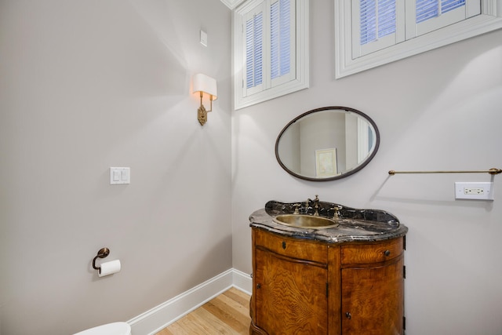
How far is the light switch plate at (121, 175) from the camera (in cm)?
149.7
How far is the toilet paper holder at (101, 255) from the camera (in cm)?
139.0
